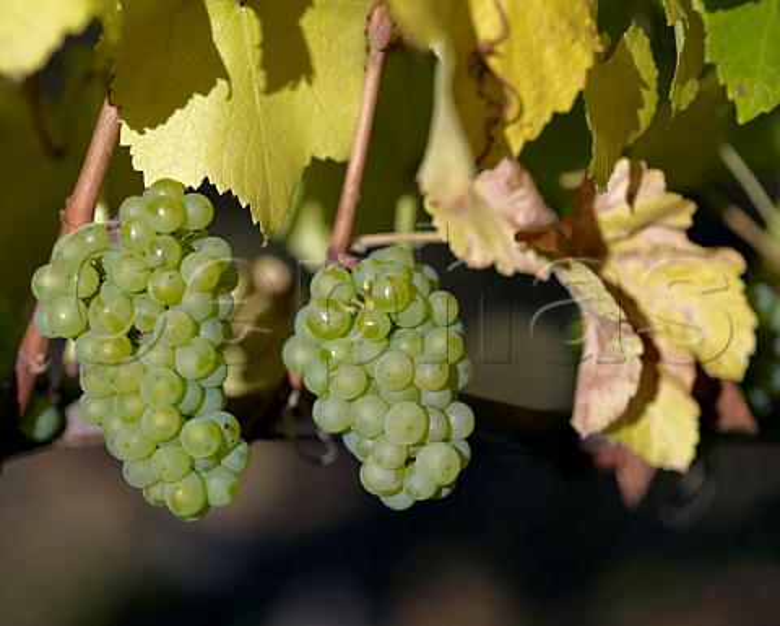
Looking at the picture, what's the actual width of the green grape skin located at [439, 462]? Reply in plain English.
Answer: 1.5 cm
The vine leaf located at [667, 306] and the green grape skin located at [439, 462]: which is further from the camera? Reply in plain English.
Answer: The vine leaf is more distant.
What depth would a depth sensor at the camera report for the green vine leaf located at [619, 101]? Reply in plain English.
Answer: Estimated at 59.6 cm.
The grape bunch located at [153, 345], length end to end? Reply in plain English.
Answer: Somewhere around 10.4 cm.
